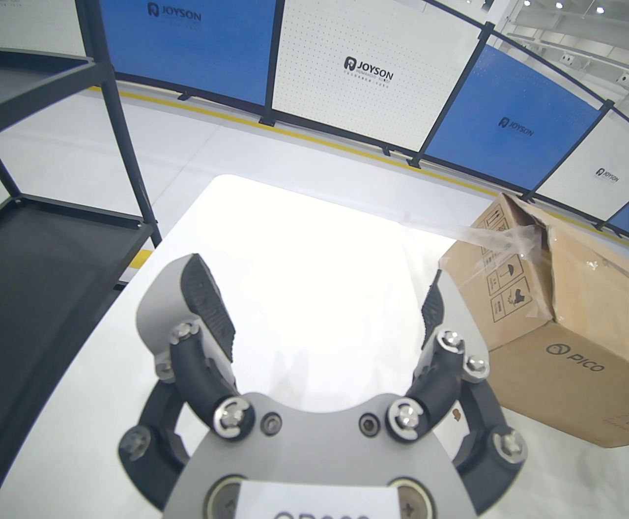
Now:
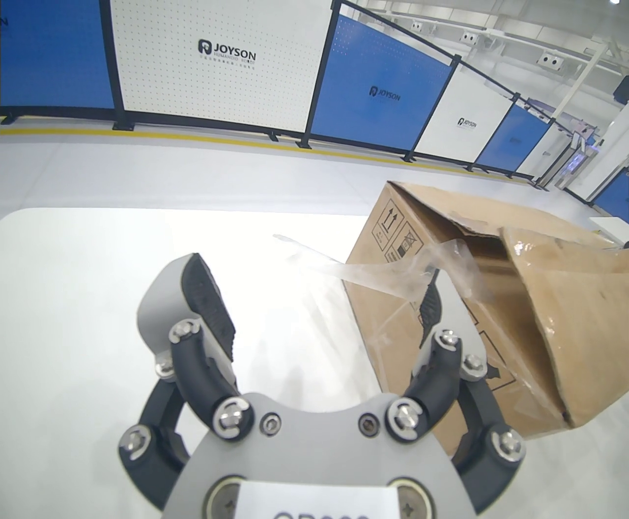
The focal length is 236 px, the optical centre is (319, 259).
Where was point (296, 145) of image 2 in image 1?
[406, 163]
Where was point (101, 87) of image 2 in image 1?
[259, 88]
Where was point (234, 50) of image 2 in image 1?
[374, 69]
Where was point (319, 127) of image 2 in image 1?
[434, 149]
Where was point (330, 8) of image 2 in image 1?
[478, 37]
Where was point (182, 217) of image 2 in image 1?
[326, 207]
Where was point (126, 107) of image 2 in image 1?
[273, 106]
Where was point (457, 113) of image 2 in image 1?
[597, 161]
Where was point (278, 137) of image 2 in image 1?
[391, 152]
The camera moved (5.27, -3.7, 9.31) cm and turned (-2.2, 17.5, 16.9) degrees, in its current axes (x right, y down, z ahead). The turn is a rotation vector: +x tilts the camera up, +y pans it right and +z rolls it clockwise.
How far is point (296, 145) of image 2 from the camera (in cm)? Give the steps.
Match in image 1: (406, 163)
Lens distortion: small
Without the rotation = (406, 163) rotated by (2.2, -17.5, -16.9) degrees = (301, 147)
Disparity in x = 301 − 296 = 5 px, too small to triangulate
Depth by eye ≈ 232.5 cm
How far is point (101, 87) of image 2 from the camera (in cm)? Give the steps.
Match in image 1: (259, 88)
Lens distortion: too large to triangulate
Depth by eye ≈ 145.9 cm
